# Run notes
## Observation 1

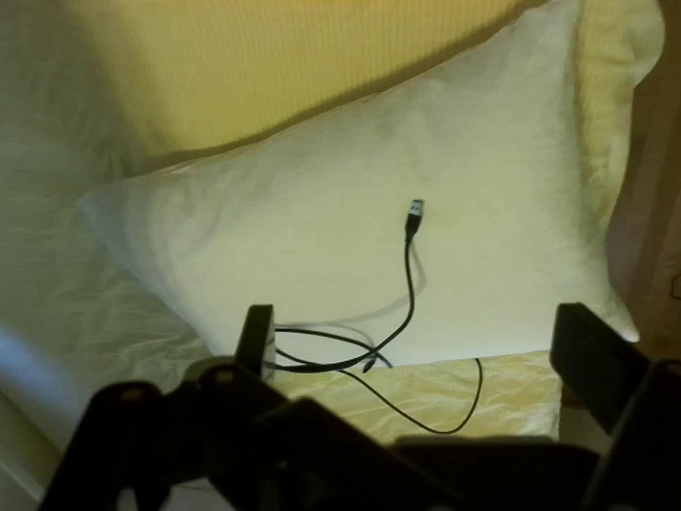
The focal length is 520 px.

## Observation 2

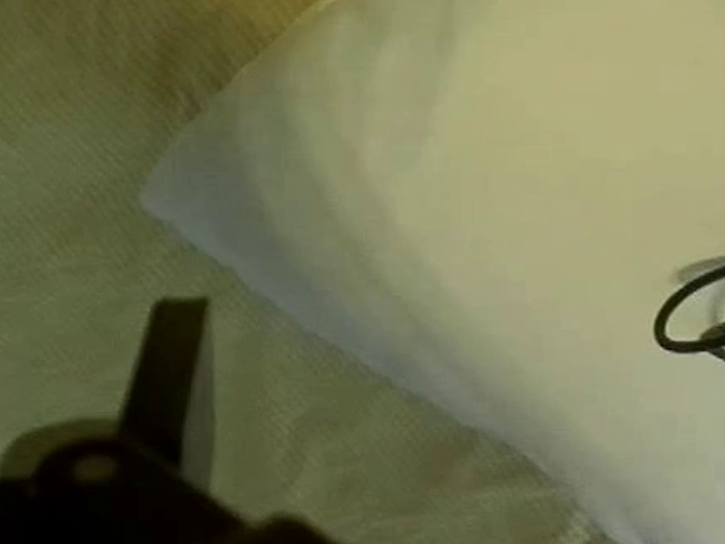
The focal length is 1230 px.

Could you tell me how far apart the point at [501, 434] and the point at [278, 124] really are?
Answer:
Roughly 22.4cm in a straight line.
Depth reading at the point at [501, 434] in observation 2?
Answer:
It's 70.9cm away.
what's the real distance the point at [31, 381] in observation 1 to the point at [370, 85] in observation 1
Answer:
Roughly 130.3cm.
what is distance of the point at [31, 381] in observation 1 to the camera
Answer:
140.0cm from the camera.
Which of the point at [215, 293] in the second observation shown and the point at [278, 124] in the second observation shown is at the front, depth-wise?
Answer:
The closer one is the point at [278, 124] in the second observation shown.
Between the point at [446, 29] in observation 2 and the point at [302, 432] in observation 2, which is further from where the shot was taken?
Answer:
The point at [302, 432] in observation 2 sits farther back.
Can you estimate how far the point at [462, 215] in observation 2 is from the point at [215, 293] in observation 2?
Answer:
About 34.8cm.
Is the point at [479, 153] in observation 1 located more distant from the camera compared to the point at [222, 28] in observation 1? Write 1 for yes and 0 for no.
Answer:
0
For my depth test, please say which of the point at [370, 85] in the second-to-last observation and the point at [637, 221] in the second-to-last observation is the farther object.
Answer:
The point at [637, 221] in the second-to-last observation is farther.
